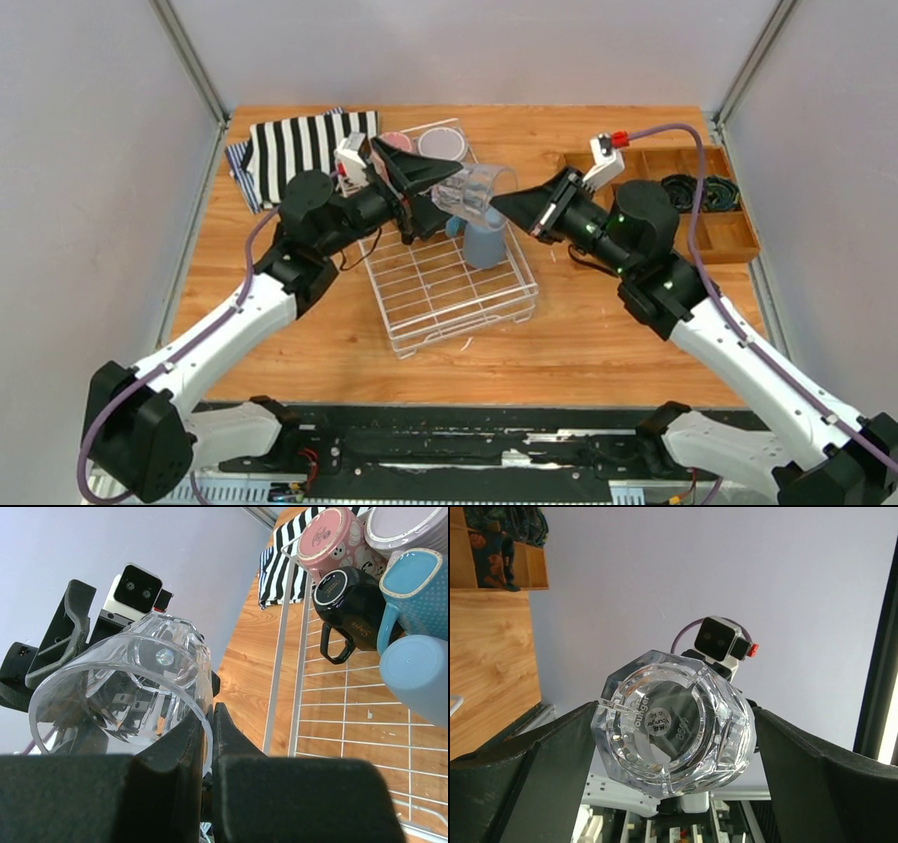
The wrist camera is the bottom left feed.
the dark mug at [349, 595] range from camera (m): 0.31
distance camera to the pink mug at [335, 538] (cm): 34
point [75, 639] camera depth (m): 0.20
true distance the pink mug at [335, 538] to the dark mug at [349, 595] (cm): 9
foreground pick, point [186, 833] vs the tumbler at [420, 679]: point [186, 833]
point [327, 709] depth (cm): 47
